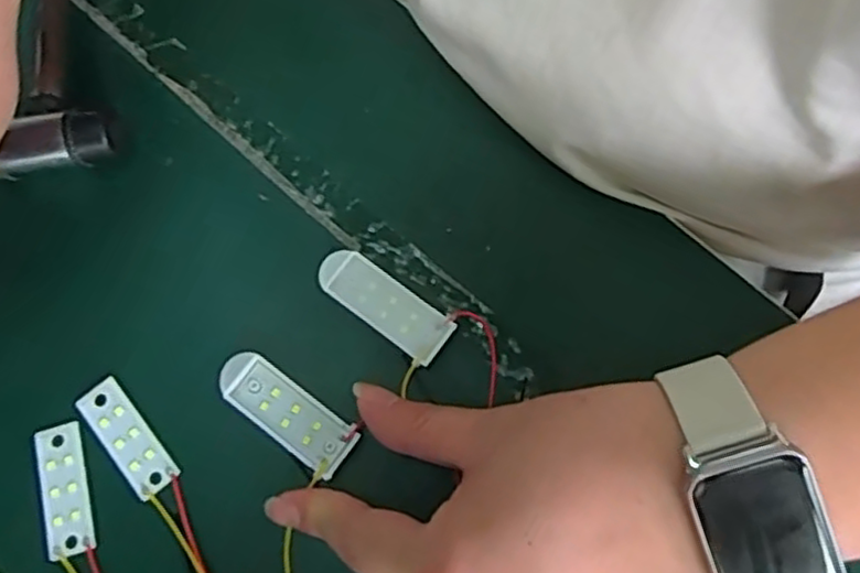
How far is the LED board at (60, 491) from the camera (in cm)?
26.8
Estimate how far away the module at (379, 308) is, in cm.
28.6
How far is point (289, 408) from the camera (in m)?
0.273
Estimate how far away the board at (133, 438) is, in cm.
27.4
